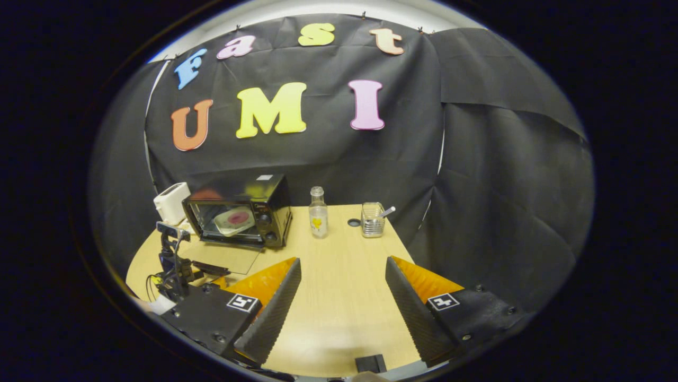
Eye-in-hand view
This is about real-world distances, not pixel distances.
**Question:** Tell me how far it is between the point at [335, 131] and the point at [441, 221].
**Answer:** approximately 81.9 cm

**Question:** Along the viewing direction, how far away is the point at [335, 131]?
**Answer:** approximately 74.8 cm

**Question:** Determine whether the point at [472, 239] is located at a distance greater than 95 cm from the camera.
**Answer:** no

